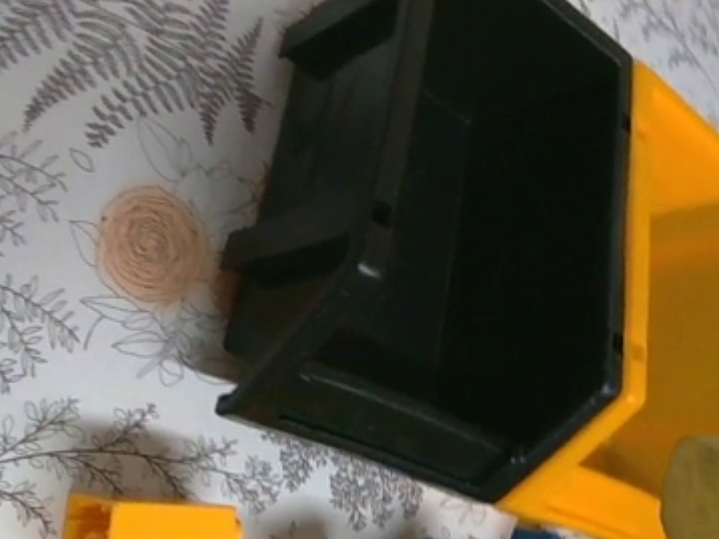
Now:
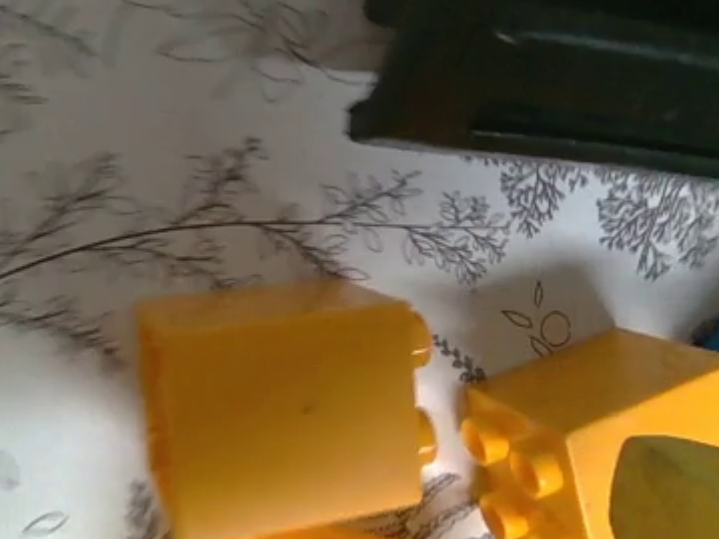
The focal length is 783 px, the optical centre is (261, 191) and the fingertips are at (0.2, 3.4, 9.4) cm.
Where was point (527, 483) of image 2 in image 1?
out of view
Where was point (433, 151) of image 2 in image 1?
[256, 427]
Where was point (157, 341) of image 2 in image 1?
[103, 508]
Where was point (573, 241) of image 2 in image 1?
[315, 499]
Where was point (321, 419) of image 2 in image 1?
out of view
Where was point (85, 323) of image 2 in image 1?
[37, 501]
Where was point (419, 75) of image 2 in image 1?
[261, 387]
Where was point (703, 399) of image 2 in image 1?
out of view
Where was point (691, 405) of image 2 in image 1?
out of view
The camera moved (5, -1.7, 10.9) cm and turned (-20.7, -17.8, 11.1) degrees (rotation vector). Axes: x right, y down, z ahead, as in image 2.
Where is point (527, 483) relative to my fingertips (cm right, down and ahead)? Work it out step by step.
Same point in image 1: out of view, so can't triangulate
Estimated depth ≈ 13.3 cm
Right of the camera = (x - centre x) * depth / focal length = (527 - 261) * 13.3 / 783 = 4.5 cm
Down from the camera = (y - centre y) * depth / focal length = (483 - 191) * 13.3 / 783 = 5.0 cm
From the fingertips = (right, down, depth) - fingertips = (4.5, 5.0, 13.3) - (0.2, 3.4, 9.4) = (4.3, 1.6, 3.9) cm
If I closed now, would that point be between the fingertips? no
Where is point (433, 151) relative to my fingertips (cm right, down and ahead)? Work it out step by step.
Same point in image 1: (256, 427)
Lens distortion: small
Without the rotation = (256, 427) rotated by (20.7, 17.8, -11.1) degrees = (522, 114)
Parallax in x = 522 - 433 = 89 px
Pixels from centre = 522 - 261 = 261 px
Depth = (focal length * move right - pixels from centre * move ahead) / parallax = (783 * 5 - 261 * 10.9) / 89 = (3915 - 2844.9) / 89 = 1070.1 / 89 = 12.0 cm
Right of the camera = (x - centre x) * depth / focal length = (433 - 261) * 12.0 / 783 = 2.6 cm
Down from the camera = (y - centre y) * depth / focal length = (151 - 191) * 12.0 / 783 = -0.6 cm
From the fingertips = (right, down, depth) - fingertips = (2.6, -0.6, 12.0) - (0.2, 3.4, 9.4) = (2.4, -4.0, 2.6) cm
If I closed now, would that point be between the fingertips? no
